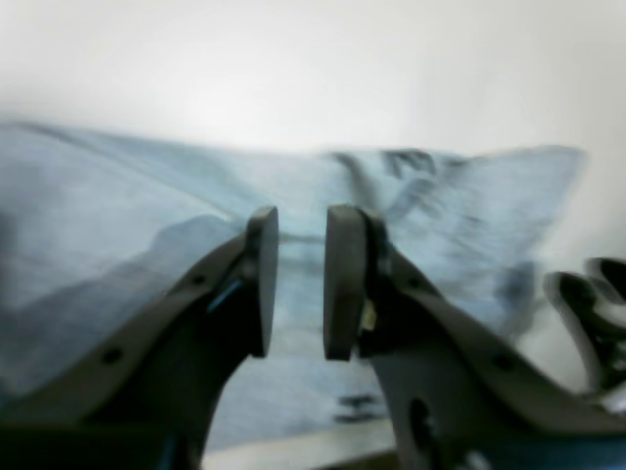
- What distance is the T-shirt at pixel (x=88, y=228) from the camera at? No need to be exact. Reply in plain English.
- The T-shirt at pixel (x=88, y=228) sits about 6 inches away.
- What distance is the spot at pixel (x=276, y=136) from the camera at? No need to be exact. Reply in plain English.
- I'd say 8 inches.
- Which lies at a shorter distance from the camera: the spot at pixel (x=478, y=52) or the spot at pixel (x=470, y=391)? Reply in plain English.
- That would be the spot at pixel (x=470, y=391).
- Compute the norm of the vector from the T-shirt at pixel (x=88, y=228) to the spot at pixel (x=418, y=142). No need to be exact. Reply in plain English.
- Around 8 inches, point to point.
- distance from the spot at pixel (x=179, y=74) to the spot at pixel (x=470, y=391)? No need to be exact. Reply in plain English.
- Around 7 inches, point to point.
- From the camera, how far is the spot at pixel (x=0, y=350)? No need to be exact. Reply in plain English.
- Close to 6 inches.
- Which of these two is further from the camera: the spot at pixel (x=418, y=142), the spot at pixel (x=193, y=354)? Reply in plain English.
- the spot at pixel (x=418, y=142)
